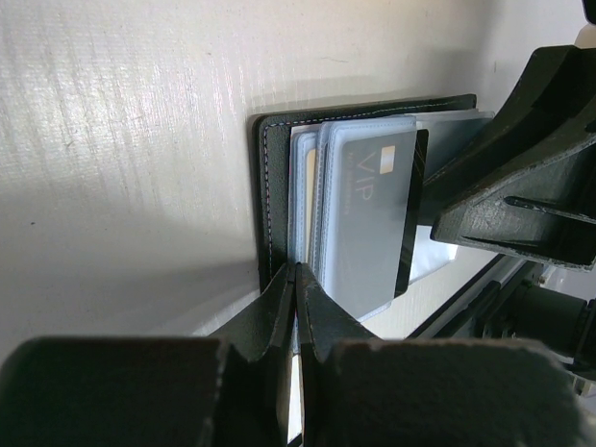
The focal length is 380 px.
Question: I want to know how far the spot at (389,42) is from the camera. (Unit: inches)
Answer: 6.5

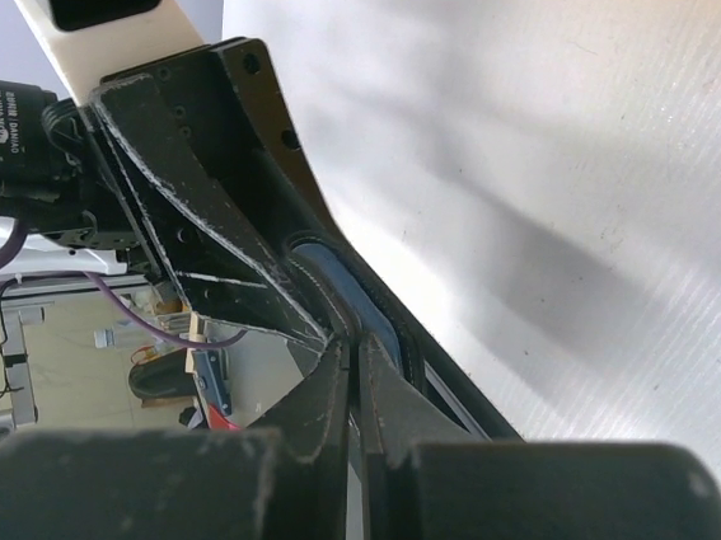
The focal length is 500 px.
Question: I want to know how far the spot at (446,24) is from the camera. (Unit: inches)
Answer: 10.6

